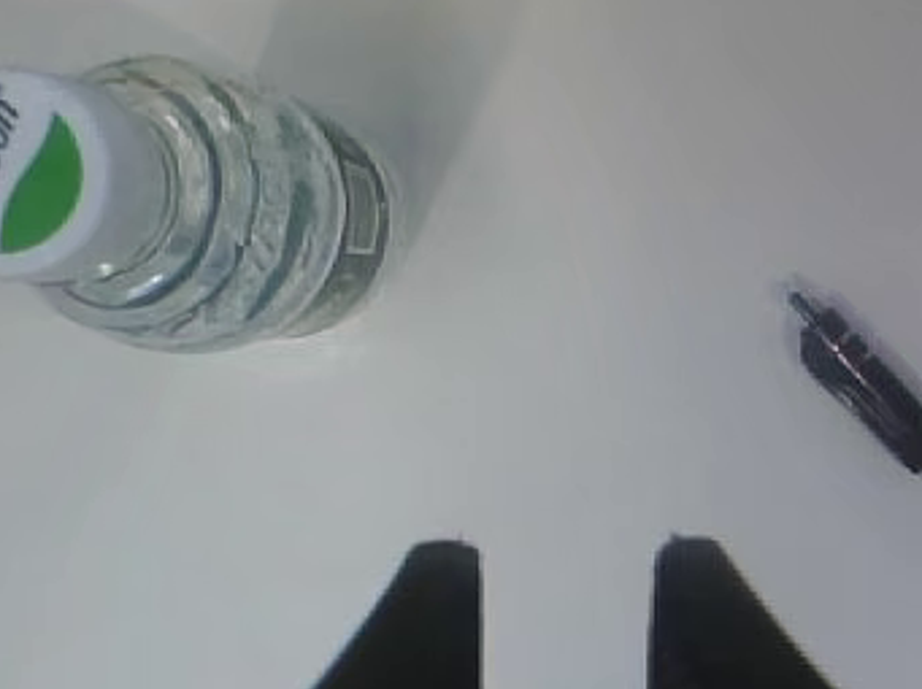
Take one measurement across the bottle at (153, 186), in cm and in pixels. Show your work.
Real size ≈ 5.2 cm
Edge pixels: (108, 333), (191, 65)
Apparent size = √((191 - 108)² + (333 - 65)²) = 281 px
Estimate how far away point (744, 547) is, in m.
0.36
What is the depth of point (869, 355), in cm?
35.6
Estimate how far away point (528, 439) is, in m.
0.37
